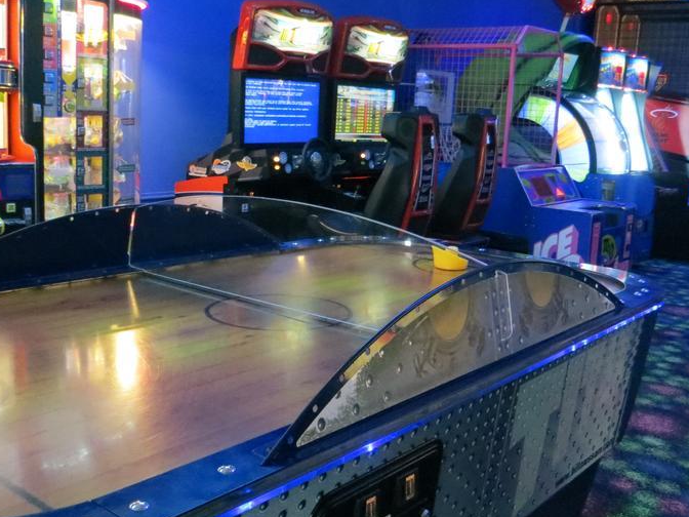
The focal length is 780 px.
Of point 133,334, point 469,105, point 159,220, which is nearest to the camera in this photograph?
point 133,334

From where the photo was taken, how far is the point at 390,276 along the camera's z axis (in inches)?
79.7

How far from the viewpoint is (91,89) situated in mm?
3817

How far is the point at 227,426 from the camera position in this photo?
1038 mm

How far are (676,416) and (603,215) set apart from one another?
2563mm

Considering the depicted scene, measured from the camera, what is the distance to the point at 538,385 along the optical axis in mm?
1387

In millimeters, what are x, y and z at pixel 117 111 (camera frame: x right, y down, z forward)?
(-1179, -764, 4052)

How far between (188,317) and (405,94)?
16.9 ft

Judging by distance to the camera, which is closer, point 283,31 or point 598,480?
point 598,480

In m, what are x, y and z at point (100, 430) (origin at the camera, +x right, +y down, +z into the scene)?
(-0.31, 0.22, 1.00)

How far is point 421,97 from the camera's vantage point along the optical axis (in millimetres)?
6272

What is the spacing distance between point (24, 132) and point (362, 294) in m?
2.35

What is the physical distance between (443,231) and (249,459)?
4.37 meters

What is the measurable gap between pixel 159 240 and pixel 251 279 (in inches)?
9.9

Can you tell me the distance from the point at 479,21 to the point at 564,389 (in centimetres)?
640

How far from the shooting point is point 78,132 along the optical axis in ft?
12.4

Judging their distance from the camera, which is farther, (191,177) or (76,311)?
(191,177)

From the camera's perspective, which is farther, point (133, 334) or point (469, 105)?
point (469, 105)

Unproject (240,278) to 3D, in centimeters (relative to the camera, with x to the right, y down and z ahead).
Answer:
(-25, 5, 189)

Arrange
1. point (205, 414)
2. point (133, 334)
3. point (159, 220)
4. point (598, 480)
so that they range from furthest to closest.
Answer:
point (598, 480) > point (159, 220) > point (133, 334) > point (205, 414)

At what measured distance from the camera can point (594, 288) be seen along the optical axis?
5.31 feet

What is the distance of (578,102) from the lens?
7.31 metres

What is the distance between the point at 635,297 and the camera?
1823mm
